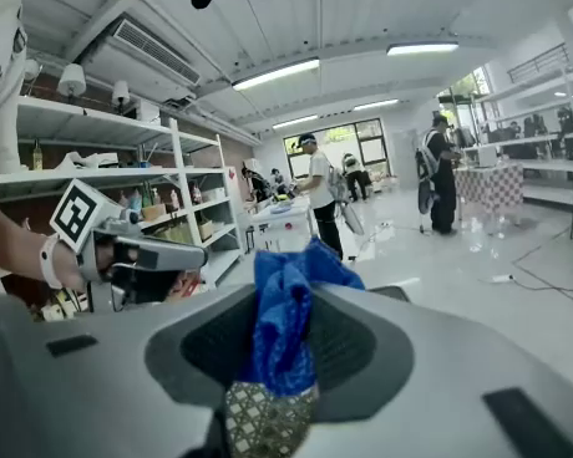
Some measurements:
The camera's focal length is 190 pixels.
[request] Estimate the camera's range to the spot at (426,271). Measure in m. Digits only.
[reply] 1.64
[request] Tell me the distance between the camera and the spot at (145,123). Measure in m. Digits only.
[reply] 1.24
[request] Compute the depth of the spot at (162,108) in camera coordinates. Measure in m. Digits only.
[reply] 2.03
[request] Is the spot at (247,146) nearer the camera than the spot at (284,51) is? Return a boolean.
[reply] False
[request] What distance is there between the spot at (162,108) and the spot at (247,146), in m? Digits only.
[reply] 2.76
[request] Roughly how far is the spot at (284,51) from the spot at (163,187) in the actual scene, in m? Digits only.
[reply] 2.54
